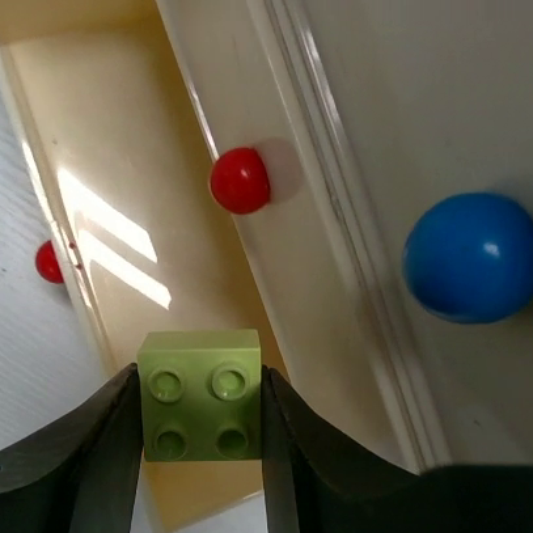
If the blue knob near column 474, row 256 tows the red knob near column 241, row 189 behind it, which way is the pair heading in the image, right or left?
a. left
b. right
b. right
Under the convention that brightness falls off with distance from the lens in a depth image, which object shows up more dimly, the blue knob near column 474, row 256 or the red knob near column 241, row 189?
a. the red knob
b. the blue knob
a. the red knob
A helper must lay a rope straight from the camera to one object. Which requires the longest rope, the blue knob near column 474, row 256 or the red knob near column 241, row 189?
a. the red knob
b. the blue knob
a. the red knob
To move the blue knob near column 474, row 256 closer to the middle of the picture, which way would it have to go, right or left?
a. right
b. left
b. left
